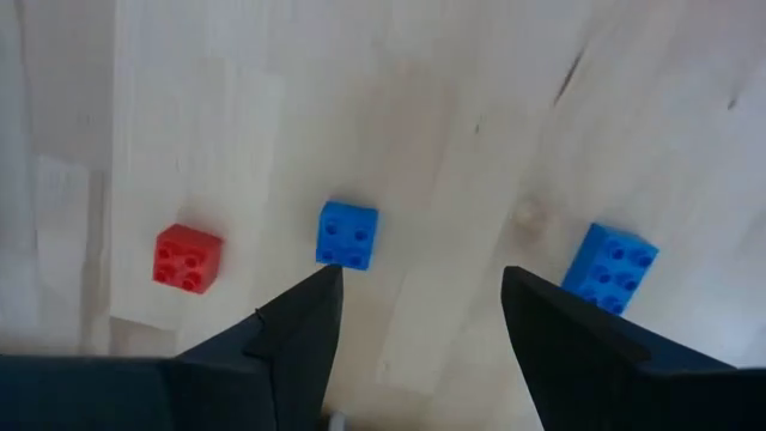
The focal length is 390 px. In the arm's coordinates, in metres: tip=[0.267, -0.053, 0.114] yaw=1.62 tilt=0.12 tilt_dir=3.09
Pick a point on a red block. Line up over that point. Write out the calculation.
Red block: at (187, 249)
Where the gripper would land: (402, 203)
Error right in the image ≈ -0.126 m
Error up in the image ≈ -0.025 m
Image right, in the arm's axes = (cos(yaw), sin(yaw)) = (cos(1.62), sin(1.62)) = (-0.049, 0.999)
Image up, in the arm's axes = (-sin(yaw), cos(yaw)) = (-0.999, -0.049)
Move = error right × image right + error up × image up = -0.126 × (-0.049, 0.999) + (-0.025) × (-0.999, -0.049) = (0.031, -0.125) m
Target = tip + move = (0.267, -0.053) + (0.031, -0.125) = (0.298, -0.178) m
Length of the move = √(0.031² + (-0.125)²) = 0.129 m
Lined up already (within 0.02 m)? 0.129 ≥ 0.02, so no
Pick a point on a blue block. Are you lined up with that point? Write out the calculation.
Blue block: at (613, 262)
Where the gripper would land: (402, 203)
Error right in the image ≈ 0.122 m
Error up in the image ≈ -0.032 m
Image right, in the arm's axes = (cos(yaw), sin(yaw)) = (cos(1.62), sin(1.62)) = (-0.049, 0.999)
Image up, in the arm's axes = (-sin(yaw), cos(yaw)) = (-0.999, -0.049)
Move = error right × image right + error up × image up = 0.122 × (-0.049, 0.999) + (-0.032) × (-0.999, -0.049) = (0.026, 0.123) m
Target = tip + move = (0.267, -0.053) + (0.026, 0.123) = (0.293, 0.070) m
Length of the move = √(0.026² + 0.123²) = 0.126 m
Lined up (within 0.02 m)? 0.126 ≥ 0.02, so no
